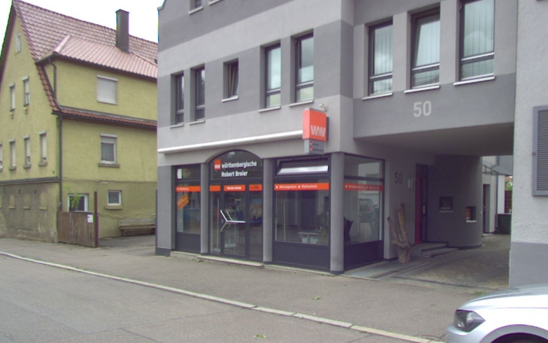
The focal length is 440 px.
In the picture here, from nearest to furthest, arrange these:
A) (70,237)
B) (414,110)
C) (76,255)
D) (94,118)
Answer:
1. (414,110)
2. (76,255)
3. (70,237)
4. (94,118)

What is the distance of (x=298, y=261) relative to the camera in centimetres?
1063

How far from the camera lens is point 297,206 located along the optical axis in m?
16.8

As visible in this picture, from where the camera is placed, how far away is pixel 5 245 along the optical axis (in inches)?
834

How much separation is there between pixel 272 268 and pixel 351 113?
4.21 meters

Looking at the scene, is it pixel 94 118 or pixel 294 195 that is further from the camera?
pixel 94 118

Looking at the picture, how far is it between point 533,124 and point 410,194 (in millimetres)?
5557

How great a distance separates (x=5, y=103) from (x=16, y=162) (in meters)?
3.69

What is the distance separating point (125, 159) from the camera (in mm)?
23095

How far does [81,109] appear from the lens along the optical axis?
2169 centimetres

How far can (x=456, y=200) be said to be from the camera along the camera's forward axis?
13297 mm

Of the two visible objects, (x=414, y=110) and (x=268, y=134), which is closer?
(x=414, y=110)

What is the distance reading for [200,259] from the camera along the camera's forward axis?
12.9 meters

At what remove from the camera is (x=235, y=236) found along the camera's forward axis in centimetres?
1539

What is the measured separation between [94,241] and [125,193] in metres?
5.29

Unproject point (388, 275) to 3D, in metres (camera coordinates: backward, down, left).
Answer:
(-9.56, 2.27, -2.60)

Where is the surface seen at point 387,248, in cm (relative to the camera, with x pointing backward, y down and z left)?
(-1131, 198, -303)

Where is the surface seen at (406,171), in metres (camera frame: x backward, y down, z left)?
(-12.12, -0.01, -3.77)

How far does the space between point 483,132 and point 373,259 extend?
4004 mm

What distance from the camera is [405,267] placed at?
10538 mm

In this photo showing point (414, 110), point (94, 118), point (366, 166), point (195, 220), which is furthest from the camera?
point (94, 118)

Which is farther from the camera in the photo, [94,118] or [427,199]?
[94,118]

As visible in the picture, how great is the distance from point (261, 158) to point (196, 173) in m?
3.08
